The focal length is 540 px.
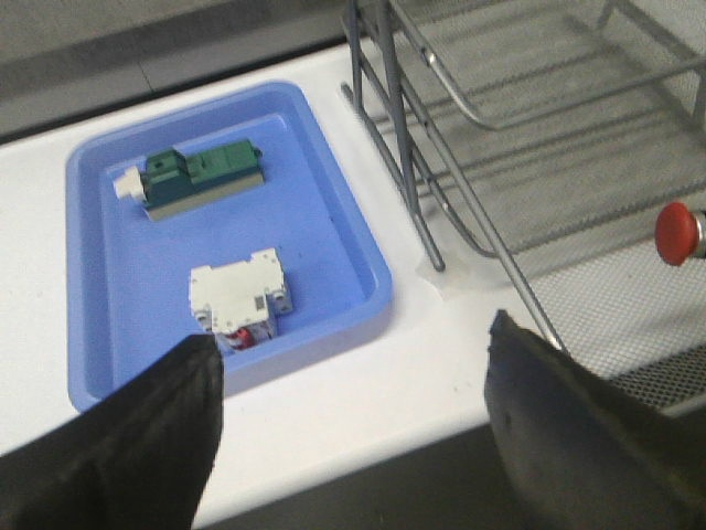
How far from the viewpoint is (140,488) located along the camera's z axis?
0.077m

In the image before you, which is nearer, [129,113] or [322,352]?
[322,352]

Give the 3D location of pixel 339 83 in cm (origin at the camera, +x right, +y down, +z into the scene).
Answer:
(-1.8, -19.1, 66.2)

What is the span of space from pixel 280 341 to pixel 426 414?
121mm

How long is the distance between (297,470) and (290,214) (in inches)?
9.40

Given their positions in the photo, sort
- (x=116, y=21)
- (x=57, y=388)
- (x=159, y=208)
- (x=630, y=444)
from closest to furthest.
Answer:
(x=630, y=444) → (x=57, y=388) → (x=159, y=208) → (x=116, y=21)

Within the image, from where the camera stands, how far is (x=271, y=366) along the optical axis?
415 mm

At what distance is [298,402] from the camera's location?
41.2 cm

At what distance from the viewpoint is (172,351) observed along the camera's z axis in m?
0.099

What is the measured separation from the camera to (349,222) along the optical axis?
0.478m

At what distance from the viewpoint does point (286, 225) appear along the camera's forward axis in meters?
0.521

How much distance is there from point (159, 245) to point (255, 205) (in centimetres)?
9.9

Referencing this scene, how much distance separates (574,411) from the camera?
8.1 cm

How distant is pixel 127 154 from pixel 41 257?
0.141m

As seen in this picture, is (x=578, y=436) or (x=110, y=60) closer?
(x=578, y=436)

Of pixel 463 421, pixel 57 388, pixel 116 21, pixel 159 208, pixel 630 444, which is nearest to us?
pixel 630 444

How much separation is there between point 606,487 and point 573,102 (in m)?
0.322

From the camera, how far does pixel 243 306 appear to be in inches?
16.83

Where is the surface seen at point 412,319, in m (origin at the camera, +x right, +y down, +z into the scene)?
(0.048, 0.065, 0.445)

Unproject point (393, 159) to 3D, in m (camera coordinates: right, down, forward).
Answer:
(0.039, -0.080, 0.536)

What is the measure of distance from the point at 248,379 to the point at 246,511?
0.090 meters

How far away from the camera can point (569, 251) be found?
0.465 meters

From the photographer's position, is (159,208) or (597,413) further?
(159,208)
